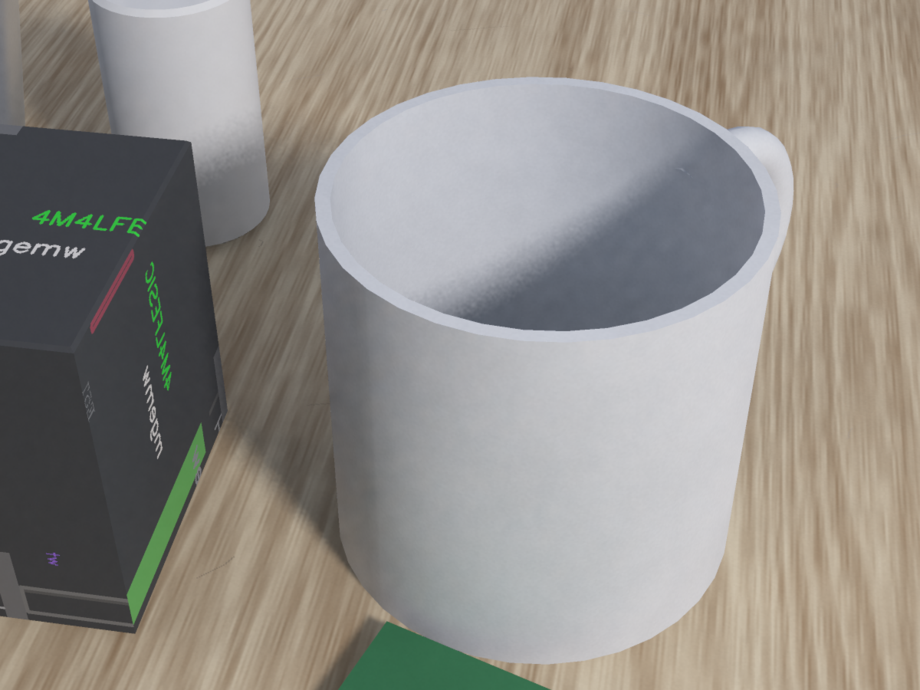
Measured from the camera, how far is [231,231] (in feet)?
1.385

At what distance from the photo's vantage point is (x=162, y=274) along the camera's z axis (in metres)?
0.310

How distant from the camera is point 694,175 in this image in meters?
0.317

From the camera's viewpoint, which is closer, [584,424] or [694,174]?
[584,424]

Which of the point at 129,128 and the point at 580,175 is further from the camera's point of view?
the point at 129,128

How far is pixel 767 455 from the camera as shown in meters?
0.359

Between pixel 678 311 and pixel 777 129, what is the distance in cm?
23.0

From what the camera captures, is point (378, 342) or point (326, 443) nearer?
point (378, 342)

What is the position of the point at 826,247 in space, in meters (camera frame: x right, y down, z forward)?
(0.105, -0.028, 0.424)

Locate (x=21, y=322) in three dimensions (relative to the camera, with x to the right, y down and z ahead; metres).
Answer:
(-0.080, -0.004, 0.271)

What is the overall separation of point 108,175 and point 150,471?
63 mm

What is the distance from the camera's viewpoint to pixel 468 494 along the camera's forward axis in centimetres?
28.2

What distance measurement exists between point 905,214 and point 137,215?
241 mm

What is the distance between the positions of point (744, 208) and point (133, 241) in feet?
0.403

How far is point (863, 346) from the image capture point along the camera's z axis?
39.0 centimetres

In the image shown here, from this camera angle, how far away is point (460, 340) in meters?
0.258

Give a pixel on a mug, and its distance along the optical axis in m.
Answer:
(543, 431), 0.268 m

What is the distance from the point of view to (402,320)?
263 millimetres
